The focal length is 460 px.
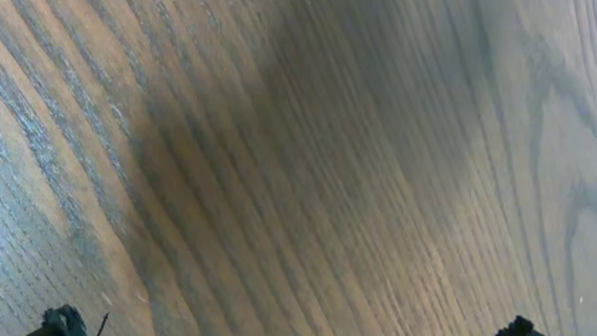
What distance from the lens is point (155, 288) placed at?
0.596 ft

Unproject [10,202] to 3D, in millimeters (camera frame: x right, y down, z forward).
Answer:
(-100, 12, 157)

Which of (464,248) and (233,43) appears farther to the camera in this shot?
(464,248)

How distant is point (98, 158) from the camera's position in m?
0.169

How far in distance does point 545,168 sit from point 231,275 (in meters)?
0.200

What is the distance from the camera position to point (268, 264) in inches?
7.99

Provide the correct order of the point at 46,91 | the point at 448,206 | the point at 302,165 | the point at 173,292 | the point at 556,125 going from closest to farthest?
the point at 46,91, the point at 173,292, the point at 302,165, the point at 448,206, the point at 556,125

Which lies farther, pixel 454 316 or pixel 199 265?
pixel 454 316

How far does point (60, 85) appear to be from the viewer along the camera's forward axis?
6.37 inches

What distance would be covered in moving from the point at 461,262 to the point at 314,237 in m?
0.096

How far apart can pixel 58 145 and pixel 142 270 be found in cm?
5.6

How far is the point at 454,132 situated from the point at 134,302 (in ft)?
0.578

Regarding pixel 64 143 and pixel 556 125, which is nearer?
pixel 64 143

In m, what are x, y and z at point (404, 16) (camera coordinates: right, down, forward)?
(0.051, -0.072, 0.224)

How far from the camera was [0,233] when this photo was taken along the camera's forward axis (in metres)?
0.156

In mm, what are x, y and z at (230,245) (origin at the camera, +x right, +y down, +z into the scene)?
(-29, 33, 194)

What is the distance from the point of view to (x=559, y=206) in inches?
11.31

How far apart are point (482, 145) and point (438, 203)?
0.139 ft

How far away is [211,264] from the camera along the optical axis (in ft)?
0.627

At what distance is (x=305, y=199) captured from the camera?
0.208 m

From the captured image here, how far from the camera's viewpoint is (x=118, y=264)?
0.573 feet

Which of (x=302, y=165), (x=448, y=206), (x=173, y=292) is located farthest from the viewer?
(x=448, y=206)

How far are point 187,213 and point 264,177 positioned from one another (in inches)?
1.41
